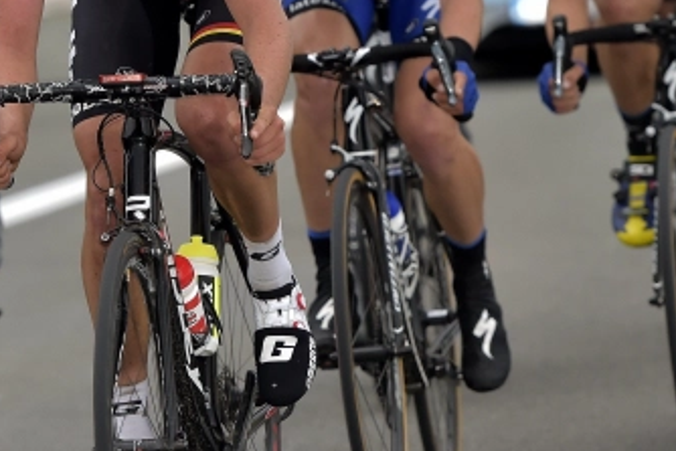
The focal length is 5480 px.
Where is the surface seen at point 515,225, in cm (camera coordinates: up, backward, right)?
(0, -2585, 83)

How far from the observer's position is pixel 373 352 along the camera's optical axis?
559 inches

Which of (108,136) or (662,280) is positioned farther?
(662,280)

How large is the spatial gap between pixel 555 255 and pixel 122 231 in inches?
504

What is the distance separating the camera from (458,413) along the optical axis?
15.4 m

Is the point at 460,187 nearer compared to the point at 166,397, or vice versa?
the point at 166,397

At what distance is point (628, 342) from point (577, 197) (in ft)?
26.0

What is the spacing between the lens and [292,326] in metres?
12.8

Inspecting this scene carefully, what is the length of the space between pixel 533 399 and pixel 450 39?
146 inches

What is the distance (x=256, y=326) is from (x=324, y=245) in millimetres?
2995

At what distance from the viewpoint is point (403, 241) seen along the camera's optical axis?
49.1 ft

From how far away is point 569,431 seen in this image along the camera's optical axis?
54.6 feet

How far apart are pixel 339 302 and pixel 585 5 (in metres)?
3.62

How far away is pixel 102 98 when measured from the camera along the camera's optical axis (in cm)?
1144

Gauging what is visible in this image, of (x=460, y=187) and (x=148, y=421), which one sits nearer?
(x=148, y=421)

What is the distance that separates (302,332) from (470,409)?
484 cm

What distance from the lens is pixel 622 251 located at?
24.2 metres

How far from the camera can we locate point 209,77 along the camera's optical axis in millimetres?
11346

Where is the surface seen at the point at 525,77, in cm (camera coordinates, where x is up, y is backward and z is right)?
(106, -3939, 135)

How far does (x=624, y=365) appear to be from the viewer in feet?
62.2

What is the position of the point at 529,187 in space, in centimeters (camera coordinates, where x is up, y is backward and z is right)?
(20, -2850, 99)
